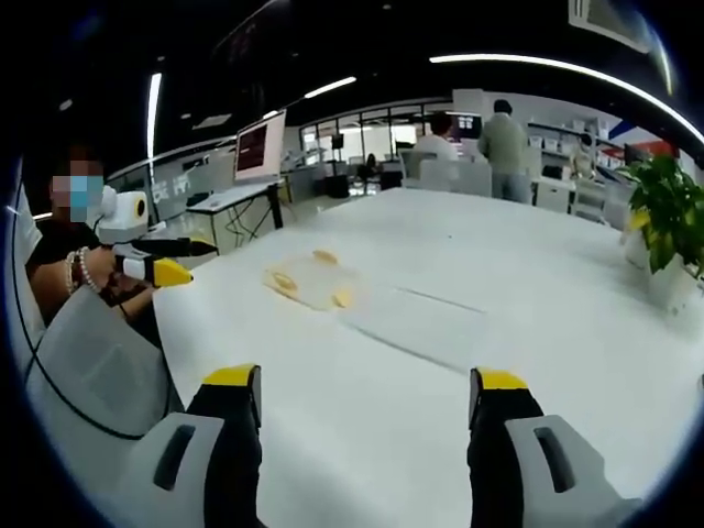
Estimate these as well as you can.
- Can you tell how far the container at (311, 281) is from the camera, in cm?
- 40 centimetres
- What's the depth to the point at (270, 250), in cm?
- 56 centimetres
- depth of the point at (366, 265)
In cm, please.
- 44 centimetres
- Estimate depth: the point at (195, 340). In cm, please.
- 28 centimetres
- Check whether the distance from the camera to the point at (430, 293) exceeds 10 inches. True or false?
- true
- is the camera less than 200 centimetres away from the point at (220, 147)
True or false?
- false
